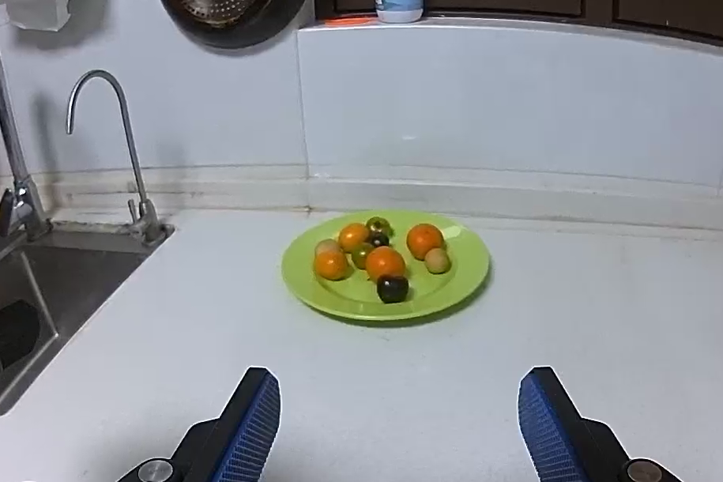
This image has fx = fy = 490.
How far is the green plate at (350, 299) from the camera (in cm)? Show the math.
Physical size ≈ 21.7 cm
Edges: (282, 270), (489, 262)
Size in pixels = √((489 − 282)² + (270 − 262)²) = 207 px
Distance = focal length × physical size / size in pixels = 490 × 21.7 / 207 = 51.4 cm
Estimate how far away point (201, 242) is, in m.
0.597
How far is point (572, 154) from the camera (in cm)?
59.7
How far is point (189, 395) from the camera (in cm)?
36.6
